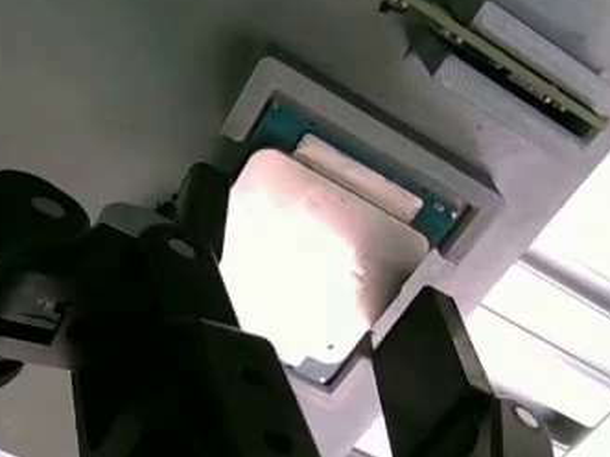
pixel (340, 76) depth - 153 mm
which nearer pixel (489, 443) or pixel (284, 435) - pixel (284, 435)
deeper of pixel (592, 168) and pixel (100, 255) - pixel (592, 168)
